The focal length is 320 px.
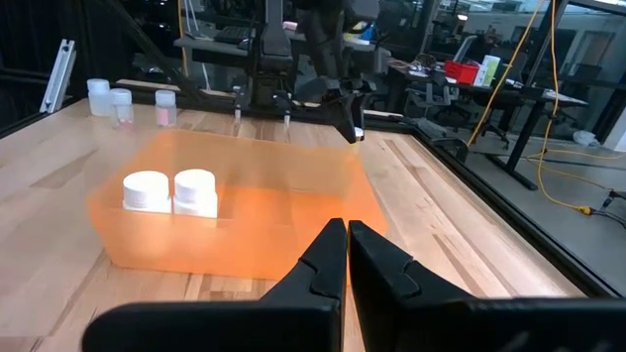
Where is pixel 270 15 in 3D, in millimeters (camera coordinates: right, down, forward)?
(-83, -317, 631)

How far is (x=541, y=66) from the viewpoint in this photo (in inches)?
127.32

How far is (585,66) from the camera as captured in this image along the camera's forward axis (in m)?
3.65

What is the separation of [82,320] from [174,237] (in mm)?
84

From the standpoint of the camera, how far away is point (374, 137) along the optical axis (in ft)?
2.43

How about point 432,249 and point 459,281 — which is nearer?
point 459,281

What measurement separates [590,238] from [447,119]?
1.75m

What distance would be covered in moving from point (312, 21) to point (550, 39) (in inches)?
149.44

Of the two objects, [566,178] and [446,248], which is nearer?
[446,248]

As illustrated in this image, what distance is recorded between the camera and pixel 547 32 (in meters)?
3.15

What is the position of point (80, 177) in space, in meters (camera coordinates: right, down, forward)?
(-0.294, 0.002, 0.408)

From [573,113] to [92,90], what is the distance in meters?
5.22

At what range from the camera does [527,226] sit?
446 millimetres

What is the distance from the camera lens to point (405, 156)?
65.9 cm

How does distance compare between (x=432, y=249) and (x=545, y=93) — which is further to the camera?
(x=545, y=93)

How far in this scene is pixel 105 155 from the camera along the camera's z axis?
0.47m

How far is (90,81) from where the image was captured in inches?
22.92

